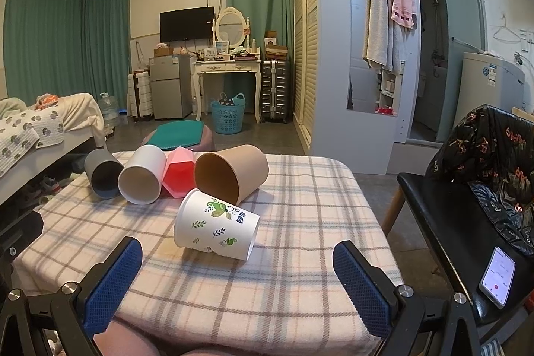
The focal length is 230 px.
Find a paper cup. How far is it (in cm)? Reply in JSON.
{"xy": [208, 225], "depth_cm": 23.0}
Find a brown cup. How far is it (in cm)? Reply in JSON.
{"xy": [235, 164], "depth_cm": 29.9}
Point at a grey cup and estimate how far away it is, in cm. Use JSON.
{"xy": [103, 186], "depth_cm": 36.8}
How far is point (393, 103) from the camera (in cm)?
122.5
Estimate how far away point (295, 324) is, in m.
0.174
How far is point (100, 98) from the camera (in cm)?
256.0
